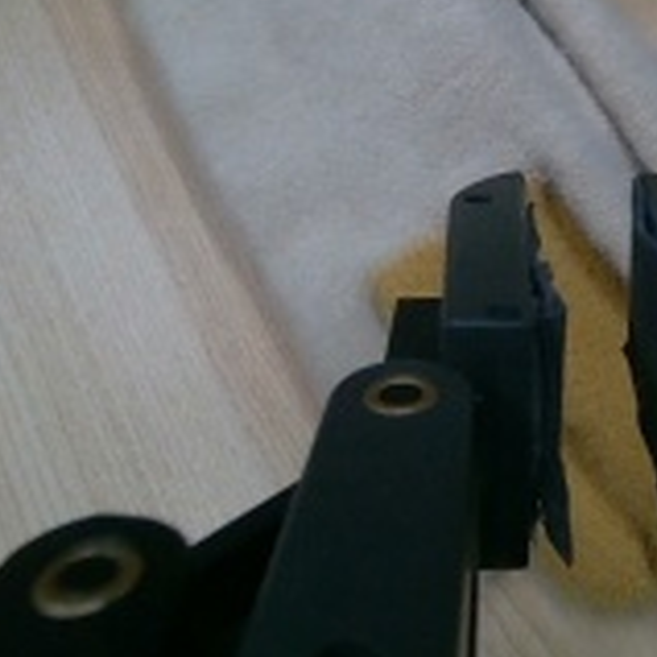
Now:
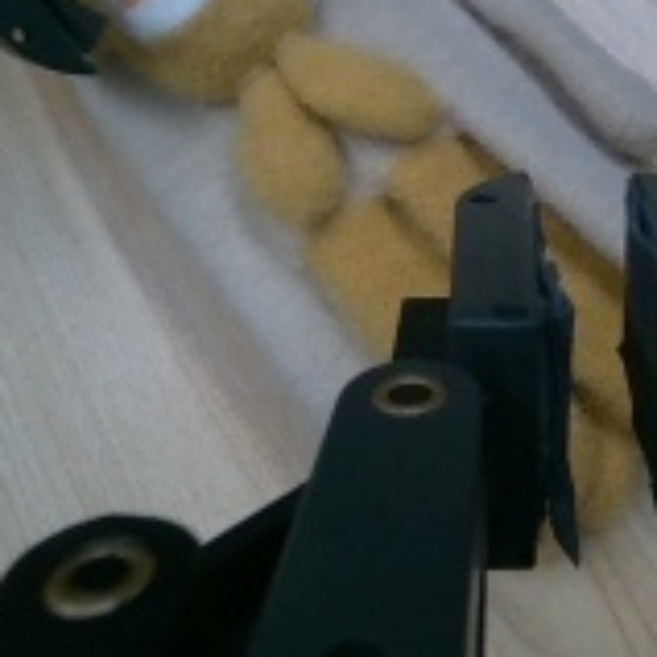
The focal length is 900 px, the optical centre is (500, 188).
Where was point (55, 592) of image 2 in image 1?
on the gripper
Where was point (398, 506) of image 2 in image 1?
on the gripper
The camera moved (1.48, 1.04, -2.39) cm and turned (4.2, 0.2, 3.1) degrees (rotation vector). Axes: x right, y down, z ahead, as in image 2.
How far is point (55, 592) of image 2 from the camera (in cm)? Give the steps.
Match in image 1: it moves with the camera, so can't triangulate
Estimated depth: about 5.5 cm
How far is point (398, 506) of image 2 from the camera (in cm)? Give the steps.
Match in image 1: it moves with the camera, so can't triangulate
Estimated depth: about 5.8 cm
